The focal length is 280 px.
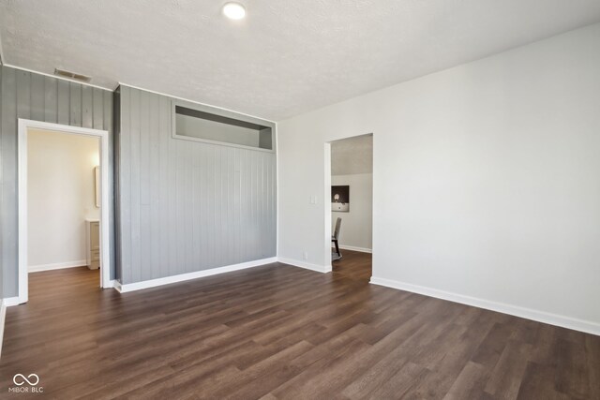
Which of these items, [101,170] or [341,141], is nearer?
[101,170]

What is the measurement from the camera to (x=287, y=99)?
447 centimetres

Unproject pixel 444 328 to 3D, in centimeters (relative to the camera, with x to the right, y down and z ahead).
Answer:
(140, 124, 272)

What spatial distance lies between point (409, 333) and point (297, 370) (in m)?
1.17

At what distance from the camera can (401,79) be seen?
373 centimetres

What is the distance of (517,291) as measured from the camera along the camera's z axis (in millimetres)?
2990

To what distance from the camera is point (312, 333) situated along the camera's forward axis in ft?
8.58

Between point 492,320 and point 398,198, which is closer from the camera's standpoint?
point 492,320

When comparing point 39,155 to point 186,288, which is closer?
point 186,288

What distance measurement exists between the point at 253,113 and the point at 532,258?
453cm

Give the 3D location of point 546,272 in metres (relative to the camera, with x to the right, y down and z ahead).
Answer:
(2.48, 0.73, 2.84)

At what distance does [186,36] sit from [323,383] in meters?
3.21

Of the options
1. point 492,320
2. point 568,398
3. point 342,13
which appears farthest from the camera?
point 492,320

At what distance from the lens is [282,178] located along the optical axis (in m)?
5.67

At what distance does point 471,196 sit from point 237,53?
10.2 feet

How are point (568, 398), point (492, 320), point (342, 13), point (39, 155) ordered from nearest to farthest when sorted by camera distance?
point (568, 398), point (342, 13), point (492, 320), point (39, 155)

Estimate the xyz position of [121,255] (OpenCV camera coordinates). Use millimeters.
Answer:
(-2420, 750, 3816)

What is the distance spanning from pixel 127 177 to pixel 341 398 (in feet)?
12.2

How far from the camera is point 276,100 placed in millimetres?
4508

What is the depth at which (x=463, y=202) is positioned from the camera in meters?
3.35

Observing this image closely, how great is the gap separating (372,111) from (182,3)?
280cm

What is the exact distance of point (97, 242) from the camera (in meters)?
5.25

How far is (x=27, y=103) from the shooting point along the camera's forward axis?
341 cm
